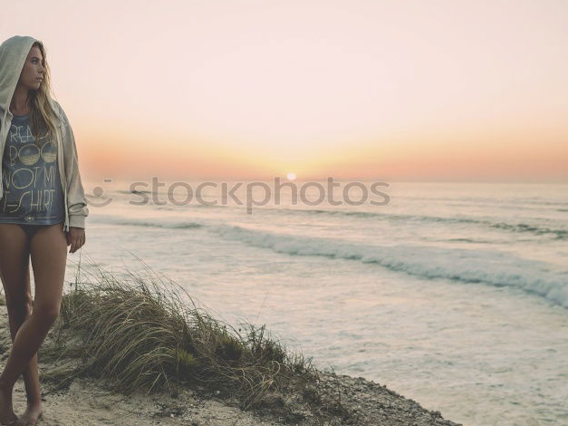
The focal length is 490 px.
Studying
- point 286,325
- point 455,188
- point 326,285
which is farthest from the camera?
point 455,188

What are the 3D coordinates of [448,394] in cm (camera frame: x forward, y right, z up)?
(532, 167, -186)

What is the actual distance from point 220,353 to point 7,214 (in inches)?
93.9

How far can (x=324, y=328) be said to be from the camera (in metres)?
7.30

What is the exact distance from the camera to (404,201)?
39.0m

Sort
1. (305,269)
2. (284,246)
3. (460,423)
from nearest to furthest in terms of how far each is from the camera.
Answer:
(460,423) < (305,269) < (284,246)

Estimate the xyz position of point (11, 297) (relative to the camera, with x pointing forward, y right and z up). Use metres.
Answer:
(2.52, -1.46, -0.46)

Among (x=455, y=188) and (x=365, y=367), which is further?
(x=455, y=188)

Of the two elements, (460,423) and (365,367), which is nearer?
(460,423)

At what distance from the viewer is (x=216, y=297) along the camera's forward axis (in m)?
8.95

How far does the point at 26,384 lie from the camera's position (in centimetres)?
276

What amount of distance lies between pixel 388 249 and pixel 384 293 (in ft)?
22.6

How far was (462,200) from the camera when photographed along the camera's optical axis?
3972cm

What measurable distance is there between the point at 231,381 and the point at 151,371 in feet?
2.08

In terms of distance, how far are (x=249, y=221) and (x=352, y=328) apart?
1965cm

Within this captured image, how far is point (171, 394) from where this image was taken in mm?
3610

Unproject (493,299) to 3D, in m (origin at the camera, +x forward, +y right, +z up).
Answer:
(10.50, 4.20, -1.74)

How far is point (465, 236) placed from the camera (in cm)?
2155

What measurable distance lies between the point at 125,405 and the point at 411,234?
771 inches

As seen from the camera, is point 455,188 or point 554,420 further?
point 455,188

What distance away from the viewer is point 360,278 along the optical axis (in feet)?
39.6

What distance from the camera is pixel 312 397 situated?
391 centimetres

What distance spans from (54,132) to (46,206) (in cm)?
39
